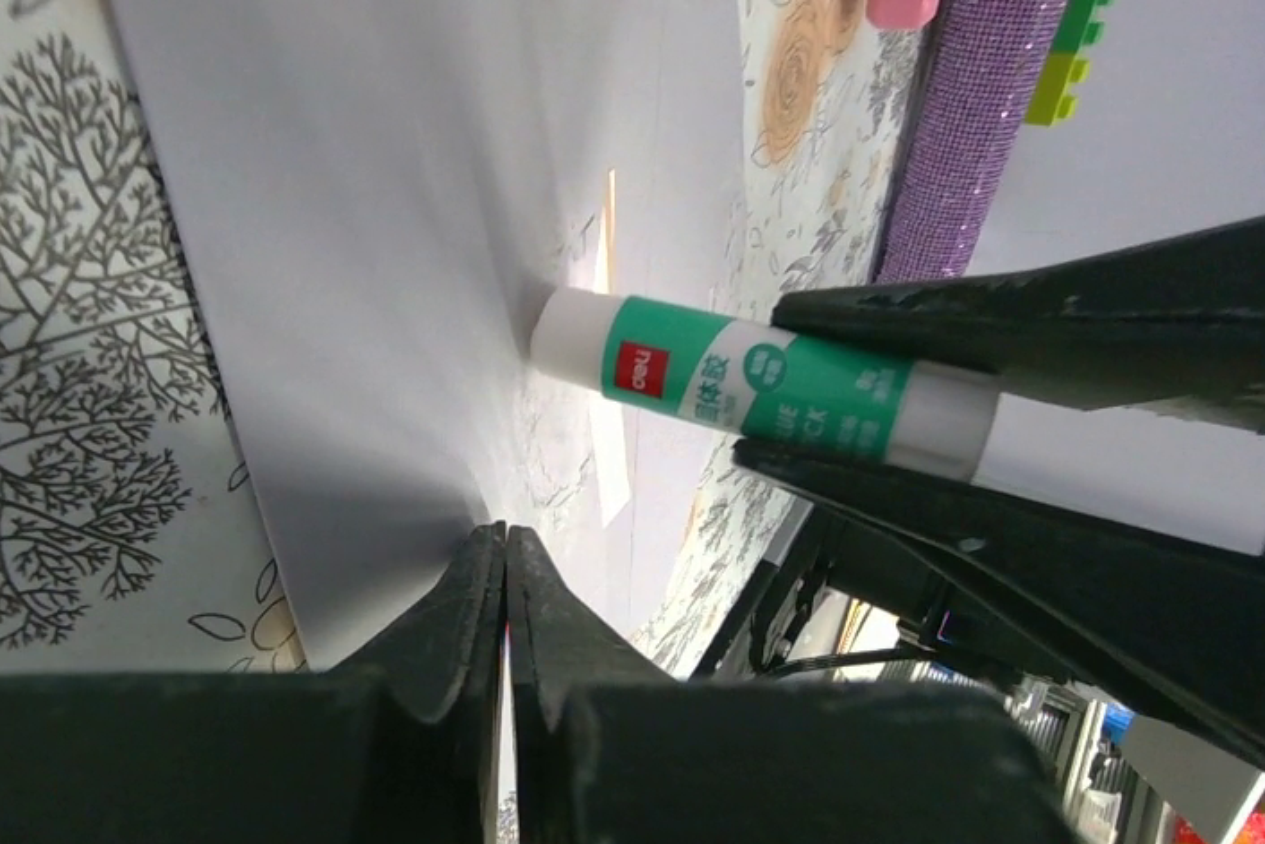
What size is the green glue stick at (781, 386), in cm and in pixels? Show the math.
Actual span ≈ 7.6 cm
Edges: (534, 330), (988, 433)
Span in the image = √((988 - 534)² + (433 - 330)²) = 466 px
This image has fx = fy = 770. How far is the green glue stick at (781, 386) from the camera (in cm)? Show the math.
Distance = focal length × actual span / span in the image = 770 × 7.6 / 466 = 12.6 cm
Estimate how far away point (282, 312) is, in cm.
10.1
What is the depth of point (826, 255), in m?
0.300
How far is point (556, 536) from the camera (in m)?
0.184
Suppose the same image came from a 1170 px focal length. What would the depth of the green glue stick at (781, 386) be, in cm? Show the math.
Distance = focal length × actual span / span in the image = 1170 × 7.6 / 466 = 19.1 cm
